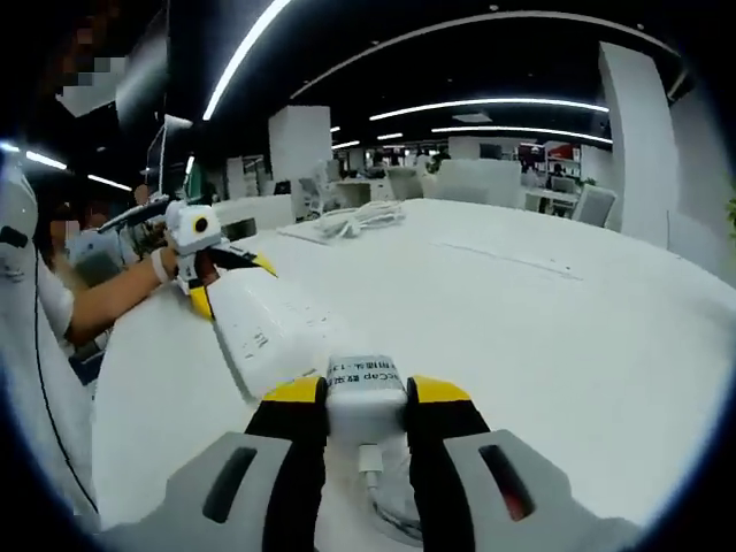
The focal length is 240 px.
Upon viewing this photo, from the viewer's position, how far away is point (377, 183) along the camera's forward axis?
3.001 metres

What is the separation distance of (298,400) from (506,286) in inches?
10.71

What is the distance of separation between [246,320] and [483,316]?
228mm

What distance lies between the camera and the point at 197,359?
18.4cm

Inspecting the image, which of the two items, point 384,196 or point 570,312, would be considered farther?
point 384,196

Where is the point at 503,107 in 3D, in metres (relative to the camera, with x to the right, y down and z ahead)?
(2.890, -3.564, 3.656)

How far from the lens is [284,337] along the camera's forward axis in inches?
6.93

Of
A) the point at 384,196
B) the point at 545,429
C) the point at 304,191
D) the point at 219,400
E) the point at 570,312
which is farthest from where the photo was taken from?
the point at 304,191

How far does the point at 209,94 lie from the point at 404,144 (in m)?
4.248

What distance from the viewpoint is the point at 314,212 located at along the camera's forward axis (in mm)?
3484

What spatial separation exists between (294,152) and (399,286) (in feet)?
15.102

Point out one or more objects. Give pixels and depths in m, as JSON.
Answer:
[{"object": "charger", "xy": [366, 385], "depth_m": 0.100}]

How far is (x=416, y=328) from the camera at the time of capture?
0.216 m

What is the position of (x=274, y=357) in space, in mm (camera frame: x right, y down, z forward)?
(-68, 60, 162)

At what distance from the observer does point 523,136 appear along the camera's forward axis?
399.7 centimetres

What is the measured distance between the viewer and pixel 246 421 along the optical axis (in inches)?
5.12

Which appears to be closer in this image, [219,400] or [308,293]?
[219,400]

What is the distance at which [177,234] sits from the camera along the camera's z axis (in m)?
0.264
